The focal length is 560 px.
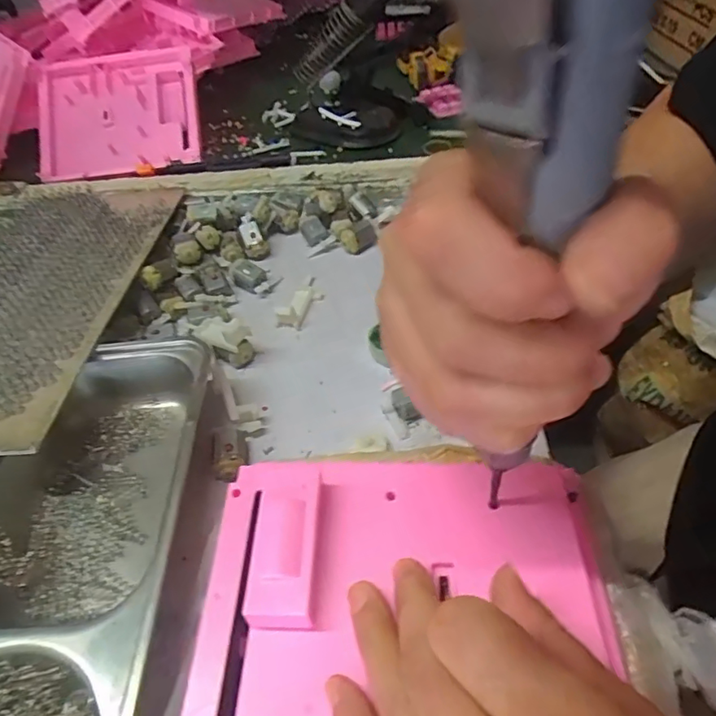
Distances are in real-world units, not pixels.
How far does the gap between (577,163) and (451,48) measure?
0.683m

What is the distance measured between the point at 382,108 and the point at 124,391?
432 millimetres

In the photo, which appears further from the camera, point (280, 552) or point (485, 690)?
point (280, 552)

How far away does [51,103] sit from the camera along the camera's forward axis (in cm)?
58.5

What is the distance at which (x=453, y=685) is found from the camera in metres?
0.153

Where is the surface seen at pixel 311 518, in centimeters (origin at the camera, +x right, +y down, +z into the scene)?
(-1.9, 6.5, 22.6)

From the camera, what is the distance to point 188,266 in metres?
0.440

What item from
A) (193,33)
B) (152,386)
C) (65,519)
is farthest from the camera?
(193,33)

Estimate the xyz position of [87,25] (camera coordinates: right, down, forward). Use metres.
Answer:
(-0.292, -0.359, 0.602)

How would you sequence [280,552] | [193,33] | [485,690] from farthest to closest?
1. [193,33]
2. [280,552]
3. [485,690]

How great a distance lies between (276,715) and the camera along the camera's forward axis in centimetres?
19.3

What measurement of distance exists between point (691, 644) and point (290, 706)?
0.162 m

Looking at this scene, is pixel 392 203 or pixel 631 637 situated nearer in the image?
pixel 631 637

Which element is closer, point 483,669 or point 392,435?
point 483,669

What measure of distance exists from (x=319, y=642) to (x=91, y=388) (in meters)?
0.228

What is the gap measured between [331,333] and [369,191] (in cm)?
17.4

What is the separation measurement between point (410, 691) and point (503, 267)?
0.129m

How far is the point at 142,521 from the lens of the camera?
302mm

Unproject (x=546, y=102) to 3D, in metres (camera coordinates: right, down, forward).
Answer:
(0.037, -0.051, 0.110)

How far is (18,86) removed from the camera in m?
0.575

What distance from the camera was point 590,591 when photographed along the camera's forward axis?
21.4cm

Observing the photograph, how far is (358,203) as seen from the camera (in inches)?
18.82

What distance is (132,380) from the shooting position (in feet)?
1.158
